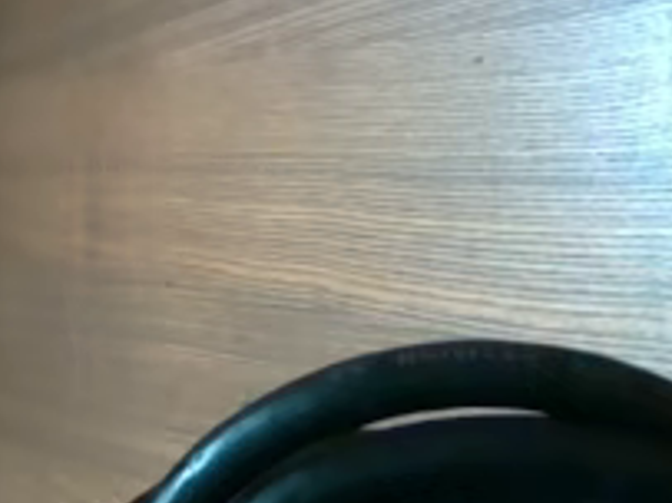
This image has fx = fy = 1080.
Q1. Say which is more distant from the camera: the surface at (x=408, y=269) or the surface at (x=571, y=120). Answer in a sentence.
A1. When the surface at (x=408, y=269) and the surface at (x=571, y=120) are compared by camera distance, the farther is the surface at (x=408, y=269).

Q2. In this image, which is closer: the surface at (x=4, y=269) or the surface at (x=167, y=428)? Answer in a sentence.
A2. Measured from the camera, the closer of the surface at (x=4, y=269) and the surface at (x=167, y=428) is the surface at (x=167, y=428).

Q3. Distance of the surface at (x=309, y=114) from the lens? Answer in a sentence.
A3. Relative to the camera, the surface at (x=309, y=114) sits at a depth of 0.439 metres.

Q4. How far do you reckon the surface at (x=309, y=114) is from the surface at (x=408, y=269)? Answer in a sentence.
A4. The distance separating the surface at (x=309, y=114) and the surface at (x=408, y=269) is roughly 0.088 metres.

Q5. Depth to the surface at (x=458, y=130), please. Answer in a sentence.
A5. Looking through the camera, the surface at (x=458, y=130) is about 0.368 metres away.

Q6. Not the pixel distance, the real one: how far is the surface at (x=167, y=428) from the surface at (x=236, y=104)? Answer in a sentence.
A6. distance from the surface at (x=167, y=428) to the surface at (x=236, y=104) is roughly 0.158 metres

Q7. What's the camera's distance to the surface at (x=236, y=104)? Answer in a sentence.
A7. The estimated depth of the surface at (x=236, y=104) from the camera is 0.482 metres.

